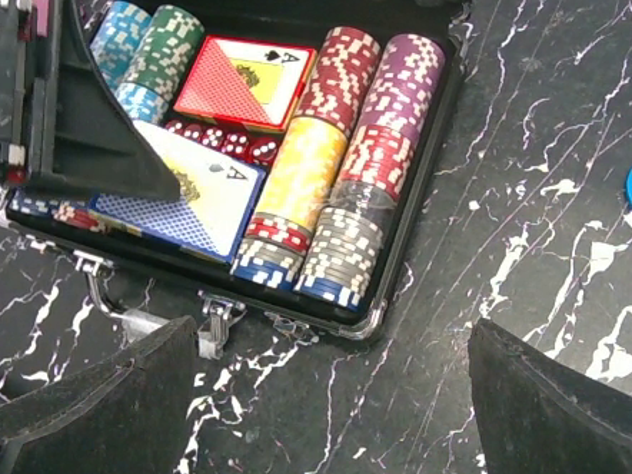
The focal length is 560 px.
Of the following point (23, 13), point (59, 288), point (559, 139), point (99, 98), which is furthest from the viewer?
point (59, 288)

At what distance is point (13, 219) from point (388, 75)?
282mm

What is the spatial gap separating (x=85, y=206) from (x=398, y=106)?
20.4 cm

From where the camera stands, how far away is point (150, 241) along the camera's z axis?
1.217ft

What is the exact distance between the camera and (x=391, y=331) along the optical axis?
0.339m

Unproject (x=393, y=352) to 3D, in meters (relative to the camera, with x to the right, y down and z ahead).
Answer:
(0.047, 0.070, 0.333)

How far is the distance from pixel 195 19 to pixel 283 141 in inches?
5.47

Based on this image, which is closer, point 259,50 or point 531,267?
point 531,267

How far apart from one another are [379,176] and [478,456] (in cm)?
16.6

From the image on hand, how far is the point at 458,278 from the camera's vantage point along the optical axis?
0.338m

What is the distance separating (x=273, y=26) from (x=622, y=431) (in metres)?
0.379

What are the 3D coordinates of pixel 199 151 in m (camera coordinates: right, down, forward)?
(-0.076, -0.056, 0.372)

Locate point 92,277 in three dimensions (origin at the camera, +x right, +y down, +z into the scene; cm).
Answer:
(-15.1, 2.7, 38.3)

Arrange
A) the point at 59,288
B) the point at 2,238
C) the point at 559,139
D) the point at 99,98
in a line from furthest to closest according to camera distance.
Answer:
the point at 2,238 → the point at 59,288 → the point at 559,139 → the point at 99,98

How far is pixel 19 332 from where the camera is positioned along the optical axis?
1.368ft

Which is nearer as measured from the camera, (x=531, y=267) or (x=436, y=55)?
(x=531, y=267)

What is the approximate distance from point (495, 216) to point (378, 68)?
0.411ft

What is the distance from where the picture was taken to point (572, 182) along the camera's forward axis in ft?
1.114

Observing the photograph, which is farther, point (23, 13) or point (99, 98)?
point (99, 98)

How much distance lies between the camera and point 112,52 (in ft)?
1.408

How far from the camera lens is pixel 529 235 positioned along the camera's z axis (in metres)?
0.335

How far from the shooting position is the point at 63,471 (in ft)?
0.255

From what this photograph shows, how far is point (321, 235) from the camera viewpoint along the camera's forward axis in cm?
32.5
